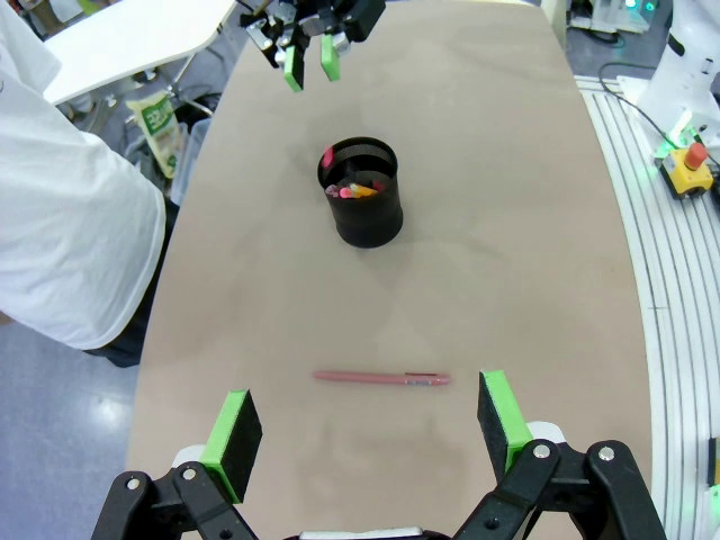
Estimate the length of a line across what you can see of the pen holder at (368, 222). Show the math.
Physical span ~ 12.5 cm
Edges: (354, 137), (365, 247)
Span in the image = sqrt((365 - 354)**2 + (247 - 137)**2) = 111 px
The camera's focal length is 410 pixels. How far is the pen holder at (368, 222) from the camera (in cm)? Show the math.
Distance from the camera = focal length * physical span / span in the image = 410 * 12.5 / 111 = 46.2 cm
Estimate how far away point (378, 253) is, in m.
0.474
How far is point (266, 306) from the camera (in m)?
0.468
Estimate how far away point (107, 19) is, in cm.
98.8
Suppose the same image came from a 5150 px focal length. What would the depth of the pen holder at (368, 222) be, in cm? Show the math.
Distance from the camera = focal length * physical span / span in the image = 5150 * 12.5 / 111 = 580.0 cm
